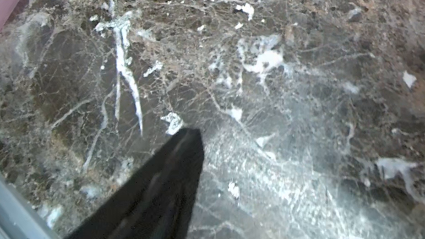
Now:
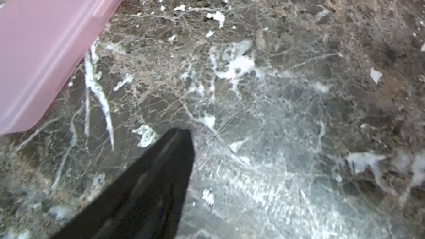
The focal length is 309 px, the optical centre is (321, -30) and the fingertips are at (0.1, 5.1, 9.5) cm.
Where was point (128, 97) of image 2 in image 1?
[157, 84]
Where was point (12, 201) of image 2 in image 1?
[47, 176]
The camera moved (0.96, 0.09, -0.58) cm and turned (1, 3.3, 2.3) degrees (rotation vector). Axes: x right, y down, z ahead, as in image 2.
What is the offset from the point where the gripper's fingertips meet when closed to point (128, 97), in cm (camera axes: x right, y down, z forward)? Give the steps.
Same point in image 1: (157, 84)
Lens distortion: small
Corrected for the turn = (157, 84) rotated by (-1, -3.3, -2.3) degrees = (137, 101)
Disparity in x = 137 - 128 = 9 px, too small to triangulate
Depth by eye ≈ 20.7 cm
Right of the camera ≈ -13.0 cm
Down from the camera ≈ 7.9 cm
Offset = (right, down, depth) - fingertips = (-13.0, 7.9, 20.7) - (0.1, 5.1, 9.5) = (-13.1, 2.8, 11.2) cm
Between the fingers? no
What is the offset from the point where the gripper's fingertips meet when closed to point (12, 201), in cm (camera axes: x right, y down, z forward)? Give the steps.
Same point in image 1: (47, 176)
Lens distortion: small
Corrected for the turn = (47, 176) rotated by (-1, -3.3, -2.3) degrees = (19, 208)
Disparity in x = 19 - 12 = 7 px, too small to triangulate
Depth by eye ≈ 20.2 cm
Right of the camera ≈ -20.3 cm
Down from the camera ≈ 14.2 cm
Offset = (right, down, depth) - fingertips = (-20.3, 14.2, 20.2) - (0.1, 5.1, 9.5) = (-20.4, 9.1, 10.7) cm
Between the fingers? no
